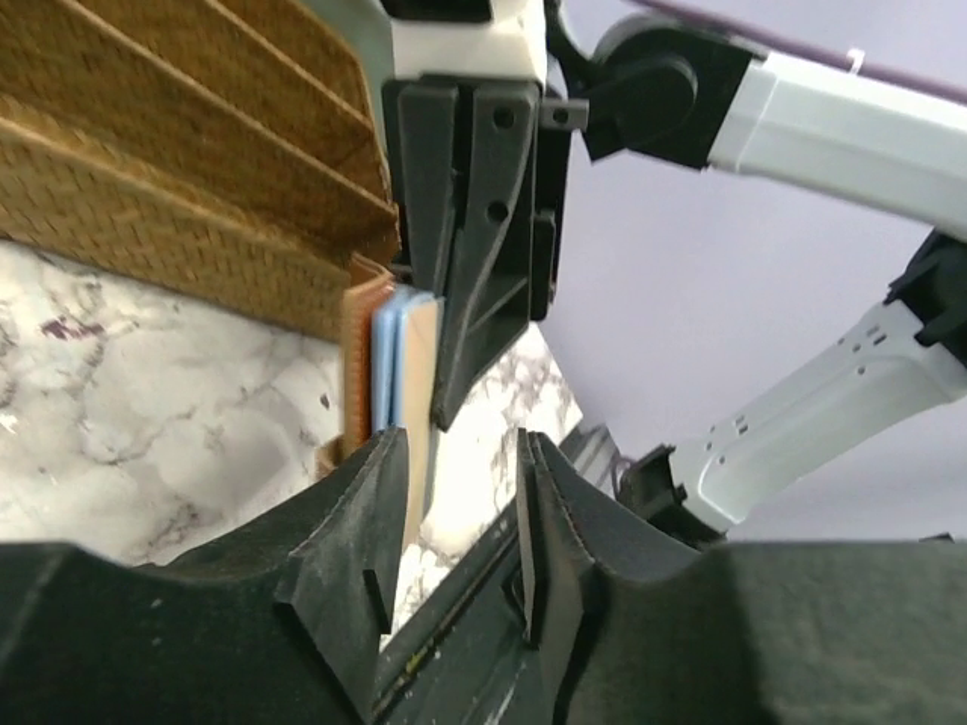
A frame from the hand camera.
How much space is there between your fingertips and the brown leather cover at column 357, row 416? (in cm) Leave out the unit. 3.6
